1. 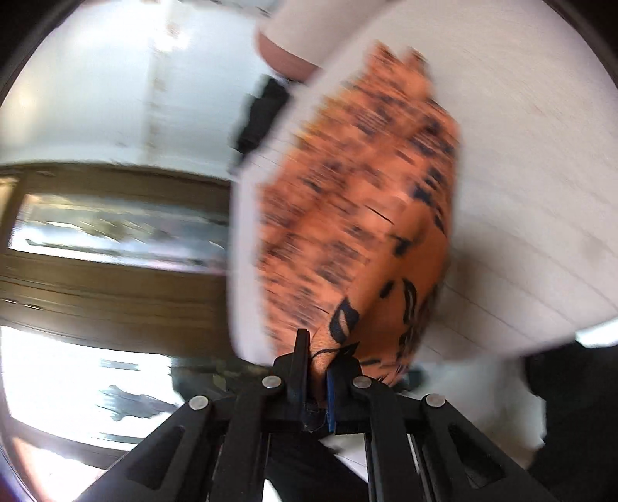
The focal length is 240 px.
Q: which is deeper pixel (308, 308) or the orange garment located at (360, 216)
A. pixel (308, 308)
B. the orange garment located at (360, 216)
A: A. pixel (308, 308)
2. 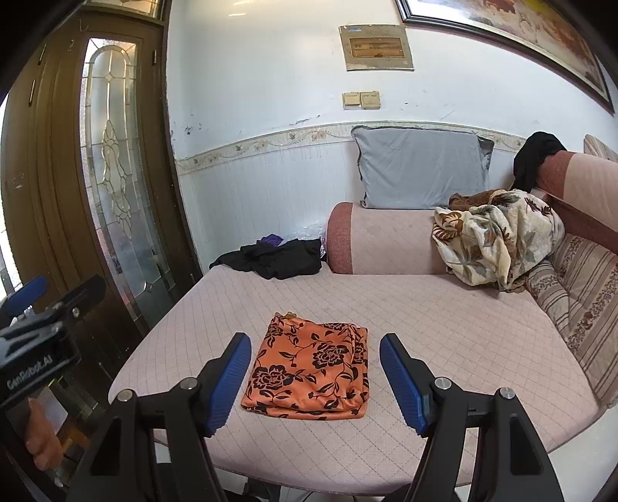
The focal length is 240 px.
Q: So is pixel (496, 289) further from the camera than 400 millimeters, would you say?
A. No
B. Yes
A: B. Yes
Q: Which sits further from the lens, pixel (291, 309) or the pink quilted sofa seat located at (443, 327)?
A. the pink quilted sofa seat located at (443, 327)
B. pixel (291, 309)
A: B. pixel (291, 309)
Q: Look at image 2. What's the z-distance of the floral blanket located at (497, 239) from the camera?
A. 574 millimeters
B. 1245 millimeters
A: A. 574 millimeters
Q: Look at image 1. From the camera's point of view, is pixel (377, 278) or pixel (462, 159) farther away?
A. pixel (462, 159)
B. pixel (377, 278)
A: A. pixel (462, 159)
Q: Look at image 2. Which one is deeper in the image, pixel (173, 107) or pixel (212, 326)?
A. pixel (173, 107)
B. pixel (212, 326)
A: A. pixel (173, 107)
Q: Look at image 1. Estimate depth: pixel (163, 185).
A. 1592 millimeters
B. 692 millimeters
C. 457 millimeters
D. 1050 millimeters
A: D. 1050 millimeters
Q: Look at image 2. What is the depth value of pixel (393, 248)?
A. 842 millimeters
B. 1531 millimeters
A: A. 842 millimeters
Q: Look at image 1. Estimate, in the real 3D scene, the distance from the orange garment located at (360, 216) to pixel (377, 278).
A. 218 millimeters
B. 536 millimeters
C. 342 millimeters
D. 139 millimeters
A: A. 218 millimeters
